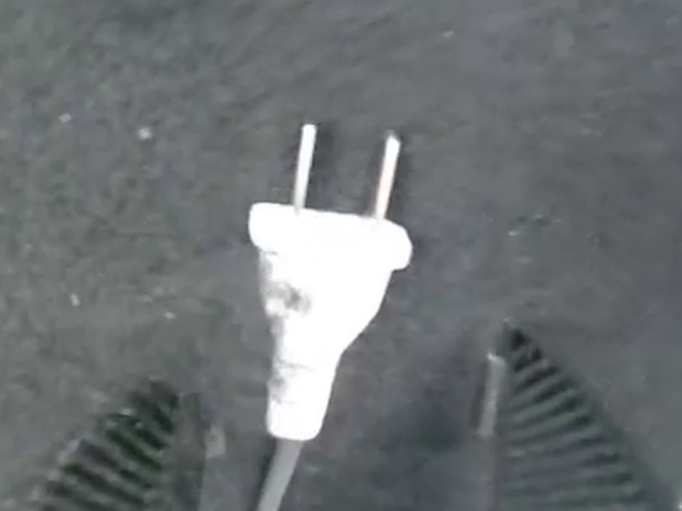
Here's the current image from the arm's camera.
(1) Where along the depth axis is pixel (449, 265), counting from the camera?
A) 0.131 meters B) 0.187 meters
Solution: A
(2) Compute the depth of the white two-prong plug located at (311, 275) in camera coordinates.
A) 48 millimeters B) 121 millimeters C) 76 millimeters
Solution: B
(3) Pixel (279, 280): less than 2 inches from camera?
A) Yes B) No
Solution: B
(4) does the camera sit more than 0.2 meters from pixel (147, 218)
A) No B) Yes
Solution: A
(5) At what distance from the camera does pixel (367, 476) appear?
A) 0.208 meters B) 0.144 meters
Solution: B
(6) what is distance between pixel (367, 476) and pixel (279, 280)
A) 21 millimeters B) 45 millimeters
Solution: B
